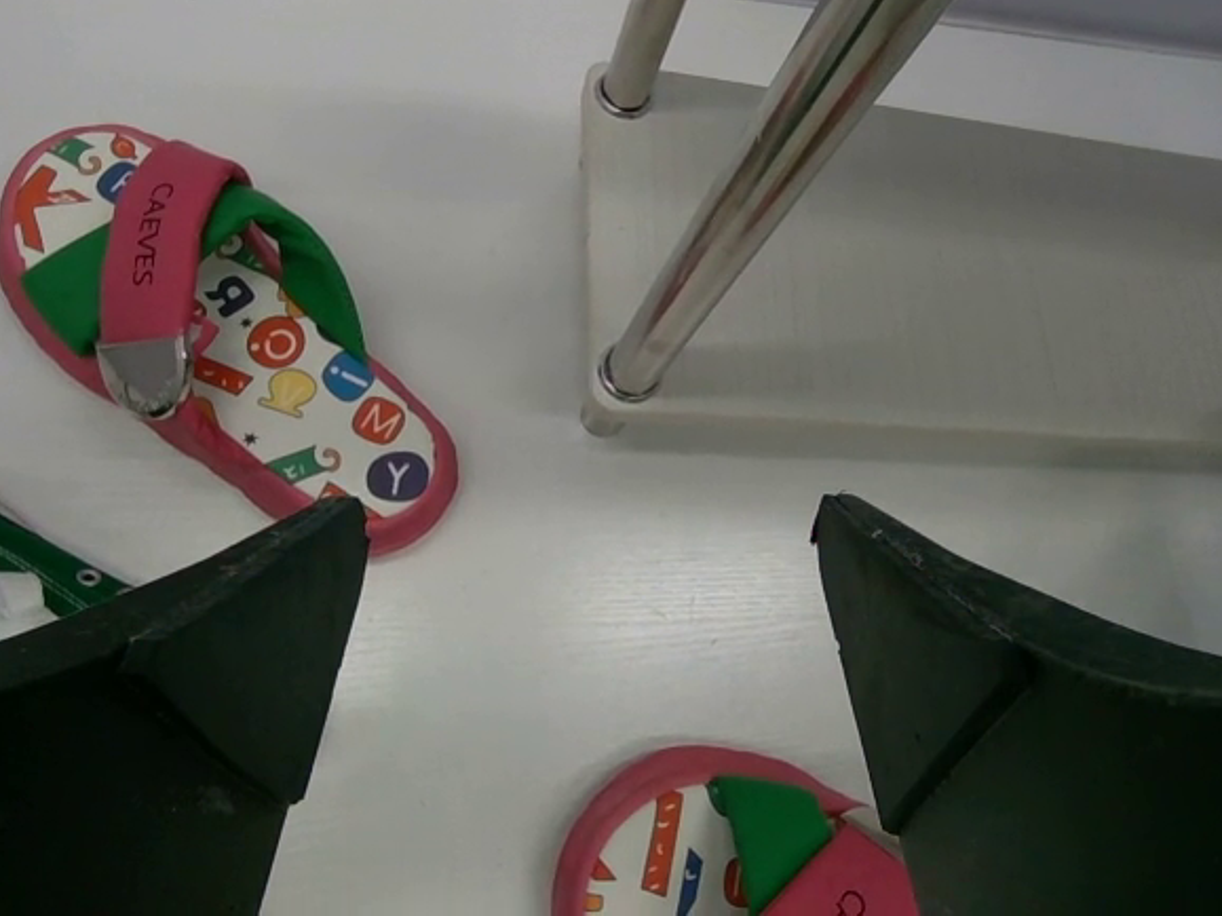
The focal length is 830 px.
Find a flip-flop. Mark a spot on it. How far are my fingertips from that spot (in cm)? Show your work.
Where the fingertips would meet: pixel (589, 511), depth ≈ 14.9 cm
Flip-flop: pixel (174, 288), depth ≈ 33.3 cm
Forward = object depth − fingertip depth = 33.3 − 14.9 = 18.4 cm
Right of the fingertips ≈ -17.6 cm
Down from the fingertips ≈ -7.0 cm
Distance = √(forward² + right² + down²) = √(18.4² + (-17.6)² + (-7.0)²) = 26.4 cm
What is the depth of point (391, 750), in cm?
37.1
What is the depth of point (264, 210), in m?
0.353
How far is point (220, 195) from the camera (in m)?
0.354
